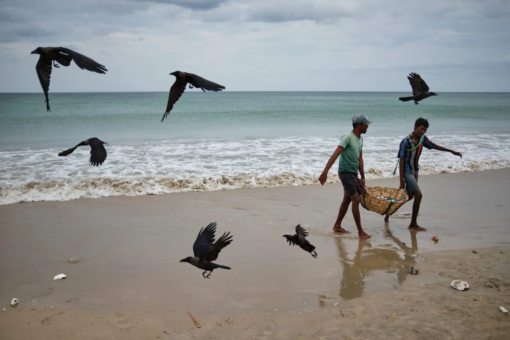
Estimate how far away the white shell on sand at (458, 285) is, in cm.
372.5
